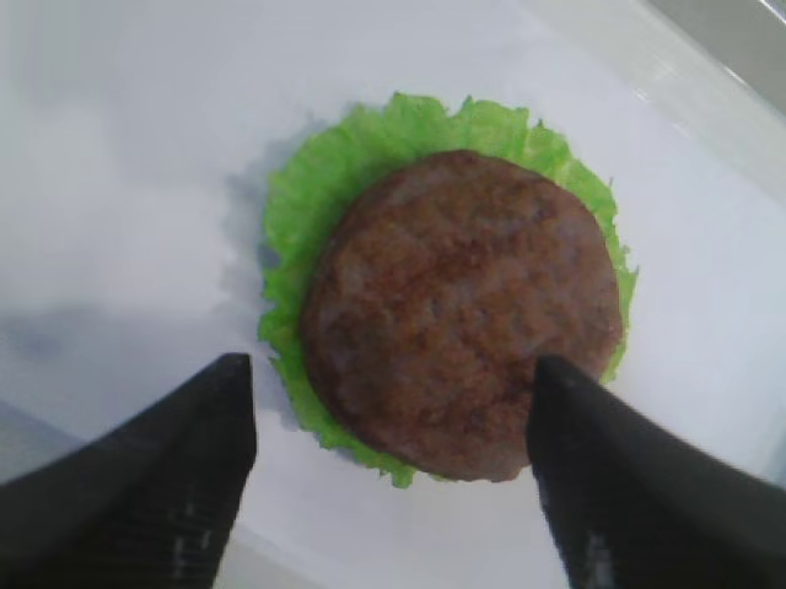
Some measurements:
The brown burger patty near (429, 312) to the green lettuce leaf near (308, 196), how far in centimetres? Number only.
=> 4.9
